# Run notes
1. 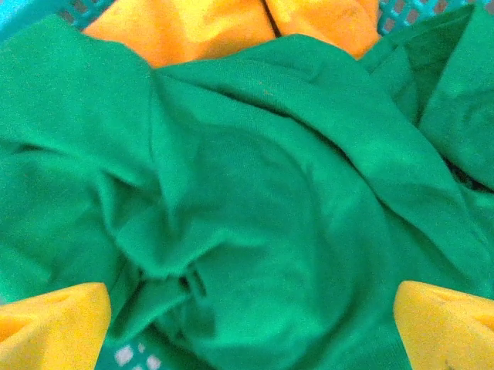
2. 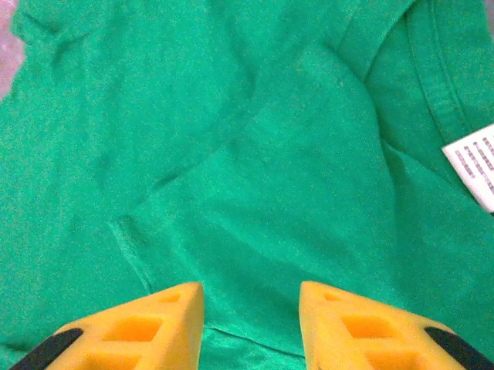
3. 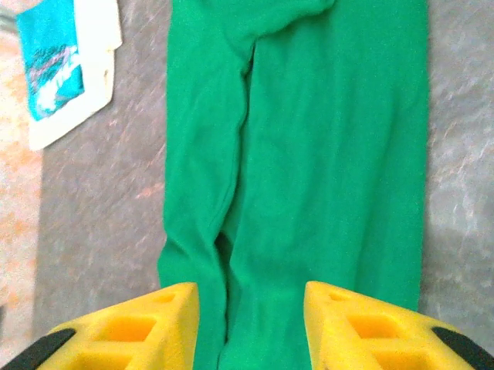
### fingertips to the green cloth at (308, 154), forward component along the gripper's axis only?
~11.9 cm

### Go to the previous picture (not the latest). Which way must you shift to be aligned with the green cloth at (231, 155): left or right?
left

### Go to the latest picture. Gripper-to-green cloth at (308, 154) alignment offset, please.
3.8 cm right / 0.2 cm up

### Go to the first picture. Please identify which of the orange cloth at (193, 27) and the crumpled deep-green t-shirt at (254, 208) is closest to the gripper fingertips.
the crumpled deep-green t-shirt

